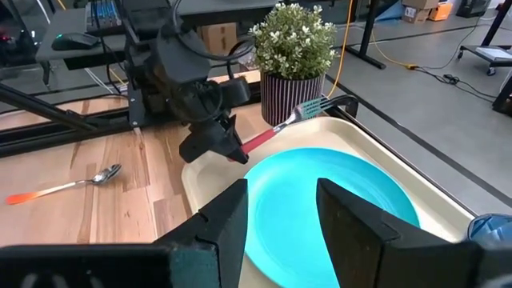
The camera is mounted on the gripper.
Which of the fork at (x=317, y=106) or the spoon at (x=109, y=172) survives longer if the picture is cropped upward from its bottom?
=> the fork
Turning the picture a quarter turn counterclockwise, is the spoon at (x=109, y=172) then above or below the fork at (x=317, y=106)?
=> below
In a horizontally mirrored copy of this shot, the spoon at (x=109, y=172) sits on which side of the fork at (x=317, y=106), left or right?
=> right
